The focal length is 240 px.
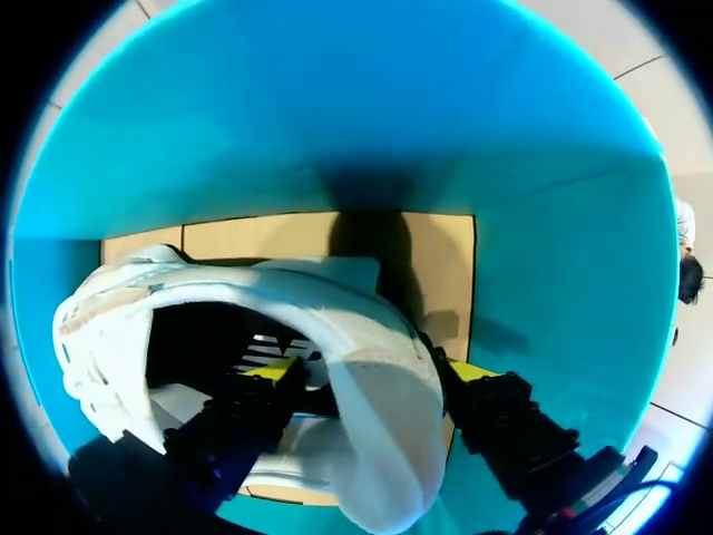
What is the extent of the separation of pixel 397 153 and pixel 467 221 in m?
0.105

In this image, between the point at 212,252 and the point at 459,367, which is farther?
the point at 212,252

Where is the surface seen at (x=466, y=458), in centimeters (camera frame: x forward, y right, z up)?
(13.6, 7.8, -15.1)

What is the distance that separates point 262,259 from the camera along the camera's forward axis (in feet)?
0.451

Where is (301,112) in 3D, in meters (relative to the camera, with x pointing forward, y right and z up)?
(0.040, -0.015, 0.035)

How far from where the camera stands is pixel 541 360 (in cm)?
8.6

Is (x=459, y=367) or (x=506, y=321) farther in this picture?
(x=506, y=321)

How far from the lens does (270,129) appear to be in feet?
0.149

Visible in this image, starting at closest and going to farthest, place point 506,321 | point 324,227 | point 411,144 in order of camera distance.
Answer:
point 411,144, point 506,321, point 324,227

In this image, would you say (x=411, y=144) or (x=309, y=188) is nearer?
(x=411, y=144)

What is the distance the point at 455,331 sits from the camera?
0.511 ft

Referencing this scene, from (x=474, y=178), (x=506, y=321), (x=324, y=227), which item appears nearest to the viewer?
(x=474, y=178)

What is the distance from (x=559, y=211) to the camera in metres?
0.074

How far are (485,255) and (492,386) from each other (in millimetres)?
93

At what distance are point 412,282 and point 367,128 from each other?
111mm

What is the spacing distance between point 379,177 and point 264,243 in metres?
0.089

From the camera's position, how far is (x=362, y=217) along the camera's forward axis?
0.143 m

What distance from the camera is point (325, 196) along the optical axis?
10.7 cm

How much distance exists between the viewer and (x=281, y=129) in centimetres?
4.6

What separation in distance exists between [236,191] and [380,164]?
0.063 meters

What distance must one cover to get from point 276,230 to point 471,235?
131 millimetres

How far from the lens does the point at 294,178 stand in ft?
0.268

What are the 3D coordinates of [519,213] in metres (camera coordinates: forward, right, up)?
(0.102, 0.078, 0.032)
